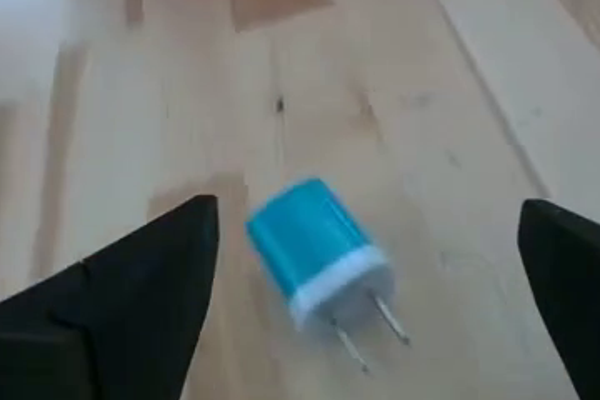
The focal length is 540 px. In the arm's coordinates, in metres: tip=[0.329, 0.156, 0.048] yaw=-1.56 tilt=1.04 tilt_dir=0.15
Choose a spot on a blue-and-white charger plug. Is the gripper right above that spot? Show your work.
Blue-and-white charger plug: pixel (312, 249)
Spot straight below the gripper: (408, 321)
Error right in the picture ≈ -0.021 m
Error up in the picture ≈ 0.010 m
Picture right, in the arm's axes = (cos(yaw), sin(yaw)) = (cos(-1.56), sin(-1.56)) = (0.011, -1.000)
Picture up, in the arm's axes = (-sin(yaw), cos(yaw)) = (1.000, 0.011)
Move = error right × picture right + error up × picture up = -0.021 × (0.011, -1.000) + 0.010 × (1.000, 0.011) = (0.010, 0.021) m
Target = tip + move = (0.329, 0.156) + (0.010, 0.021) = (0.339, 0.177) m
Length of the move = √(0.010² + 0.021²) = 0.023 m
Lined up (within 0.02 m)? 0.023 ≥ 0.02, so no
